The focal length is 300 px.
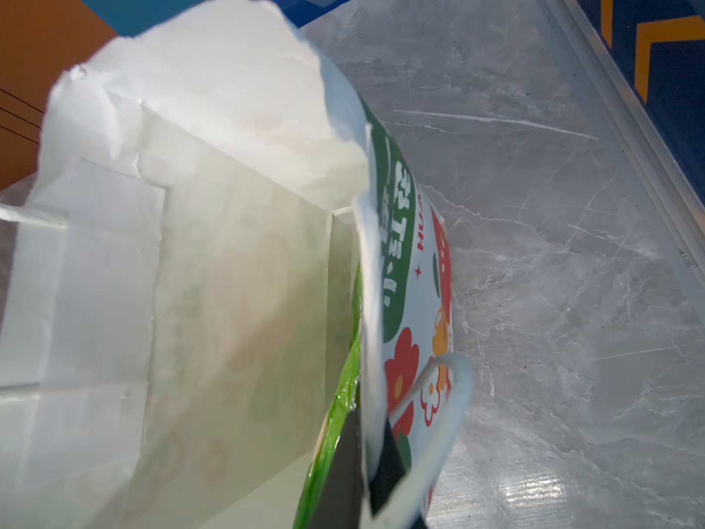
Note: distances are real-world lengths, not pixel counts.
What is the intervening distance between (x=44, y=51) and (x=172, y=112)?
0.49 m

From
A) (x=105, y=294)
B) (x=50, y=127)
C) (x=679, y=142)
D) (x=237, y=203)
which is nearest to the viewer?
(x=50, y=127)

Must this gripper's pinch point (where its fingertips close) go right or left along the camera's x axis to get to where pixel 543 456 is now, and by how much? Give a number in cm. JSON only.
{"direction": "right", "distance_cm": 17.4}

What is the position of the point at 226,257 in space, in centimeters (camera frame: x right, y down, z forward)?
(-8.5, -0.5, 20.5)

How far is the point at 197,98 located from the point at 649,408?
1.325 feet

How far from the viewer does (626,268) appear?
0.904 feet

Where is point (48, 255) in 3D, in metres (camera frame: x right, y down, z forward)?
(-0.125, -0.004, 0.128)

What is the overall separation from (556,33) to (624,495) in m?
0.46

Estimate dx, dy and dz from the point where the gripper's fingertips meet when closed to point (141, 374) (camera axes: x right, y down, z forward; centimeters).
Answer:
(-11.2, 0.5, 6.4)

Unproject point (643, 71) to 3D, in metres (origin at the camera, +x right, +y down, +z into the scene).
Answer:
(0.336, -0.209, 0.320)

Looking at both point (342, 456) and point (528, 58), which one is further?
point (528, 58)

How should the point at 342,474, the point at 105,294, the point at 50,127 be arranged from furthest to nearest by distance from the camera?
the point at 105,294 > the point at 50,127 > the point at 342,474

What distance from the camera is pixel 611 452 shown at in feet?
0.84

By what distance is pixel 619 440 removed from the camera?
257 mm

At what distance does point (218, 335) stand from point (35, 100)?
57.9cm

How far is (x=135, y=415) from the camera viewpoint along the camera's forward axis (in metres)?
0.15

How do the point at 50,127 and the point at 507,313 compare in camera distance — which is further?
the point at 507,313

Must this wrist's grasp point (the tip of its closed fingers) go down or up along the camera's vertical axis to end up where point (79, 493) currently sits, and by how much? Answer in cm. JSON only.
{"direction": "down", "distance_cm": 3.9}

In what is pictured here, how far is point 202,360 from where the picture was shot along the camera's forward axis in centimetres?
18.9

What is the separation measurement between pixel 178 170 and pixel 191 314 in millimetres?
79

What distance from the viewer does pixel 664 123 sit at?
315 millimetres

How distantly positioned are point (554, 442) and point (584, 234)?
0.19m

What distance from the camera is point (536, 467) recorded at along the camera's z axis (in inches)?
10.72

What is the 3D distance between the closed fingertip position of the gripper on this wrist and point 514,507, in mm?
281

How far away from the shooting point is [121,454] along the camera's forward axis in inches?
5.63

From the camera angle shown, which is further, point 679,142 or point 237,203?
point 679,142

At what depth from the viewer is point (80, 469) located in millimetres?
129
